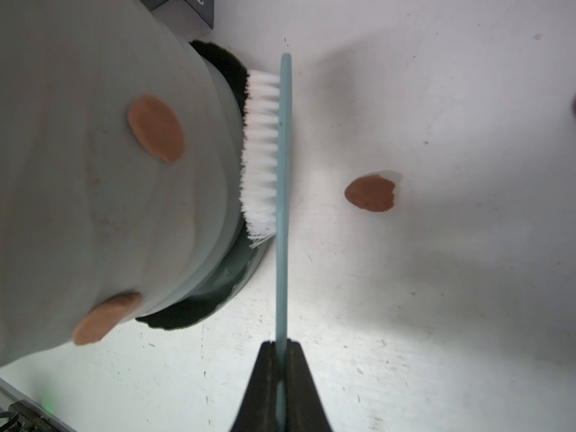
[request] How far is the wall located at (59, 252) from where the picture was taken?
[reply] roughly 3.0 inches
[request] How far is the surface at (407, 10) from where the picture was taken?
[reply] roughly 5.9 inches
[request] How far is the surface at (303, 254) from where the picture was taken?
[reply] roughly 6.7 inches
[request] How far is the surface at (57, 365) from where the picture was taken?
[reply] roughly 11.9 inches
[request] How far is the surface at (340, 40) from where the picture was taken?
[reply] roughly 6.6 inches
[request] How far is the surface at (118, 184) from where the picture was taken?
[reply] roughly 3.5 inches
